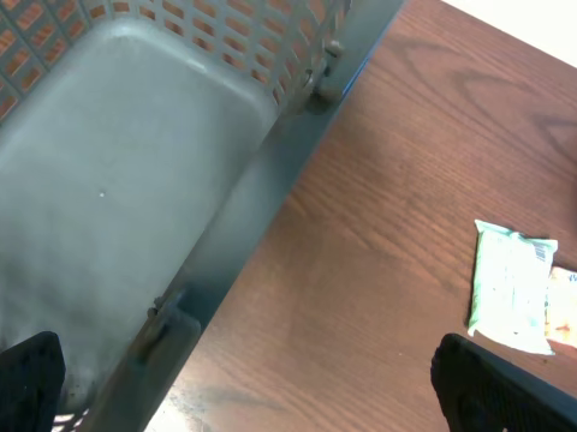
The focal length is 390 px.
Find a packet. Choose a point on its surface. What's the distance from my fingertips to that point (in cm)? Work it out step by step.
Where the fingertips would meet: pixel (241, 354), depth ≈ 9.5 cm
Packet: pixel (513, 259), depth ≈ 42.5 cm
Ahead = object depth - fingertip depth = 42.5 - 9.5 = 33.0 cm
Right of the fingertips ≈ 29.6 cm
Down from the fingertips ≈ 1.4 cm
Distance = √(ahead² + right² + down²) = √(33.0² + 29.6² + 1.4²) = 44.4 cm
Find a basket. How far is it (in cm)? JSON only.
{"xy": [48, 245], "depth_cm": 38.7}
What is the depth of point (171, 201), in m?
0.408
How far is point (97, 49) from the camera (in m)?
0.443
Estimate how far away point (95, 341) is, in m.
0.370
